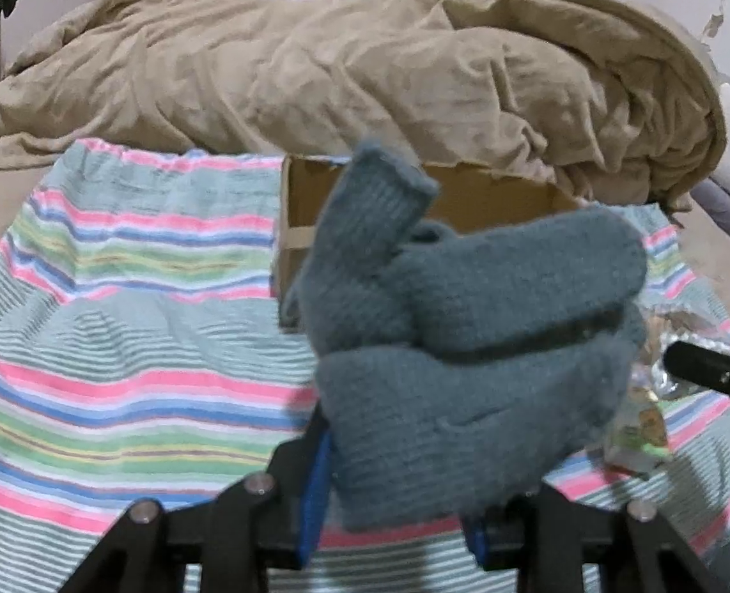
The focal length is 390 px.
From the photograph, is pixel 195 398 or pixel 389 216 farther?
pixel 195 398

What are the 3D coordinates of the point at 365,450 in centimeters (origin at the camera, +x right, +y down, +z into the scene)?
(0.0, 3.7, 9.0)

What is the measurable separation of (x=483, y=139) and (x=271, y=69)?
0.270 metres

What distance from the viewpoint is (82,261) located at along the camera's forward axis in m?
0.274

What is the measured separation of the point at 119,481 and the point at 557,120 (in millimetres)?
570

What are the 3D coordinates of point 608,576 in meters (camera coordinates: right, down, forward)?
(0.051, 0.059, 0.055)

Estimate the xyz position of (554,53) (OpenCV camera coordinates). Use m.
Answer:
(0.250, -0.337, 0.413)

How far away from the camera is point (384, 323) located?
3.69 inches

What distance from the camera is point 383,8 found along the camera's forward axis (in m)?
0.520

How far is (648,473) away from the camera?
196 millimetres

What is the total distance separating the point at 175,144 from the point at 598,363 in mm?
478

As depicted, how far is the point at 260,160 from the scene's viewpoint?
14.73 inches

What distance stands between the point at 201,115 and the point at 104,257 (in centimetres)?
21.4

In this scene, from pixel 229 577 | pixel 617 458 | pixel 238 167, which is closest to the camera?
pixel 229 577

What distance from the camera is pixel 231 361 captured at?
8.44 inches

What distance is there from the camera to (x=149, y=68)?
15.05 inches

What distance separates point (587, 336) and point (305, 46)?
508mm

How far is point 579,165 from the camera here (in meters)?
0.481

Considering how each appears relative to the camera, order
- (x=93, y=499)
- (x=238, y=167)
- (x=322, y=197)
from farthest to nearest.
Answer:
(x=238, y=167) > (x=322, y=197) > (x=93, y=499)

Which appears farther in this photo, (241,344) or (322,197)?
(322,197)

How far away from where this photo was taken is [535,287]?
0.085 m

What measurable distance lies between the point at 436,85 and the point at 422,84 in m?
0.015

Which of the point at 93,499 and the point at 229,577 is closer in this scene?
the point at 229,577
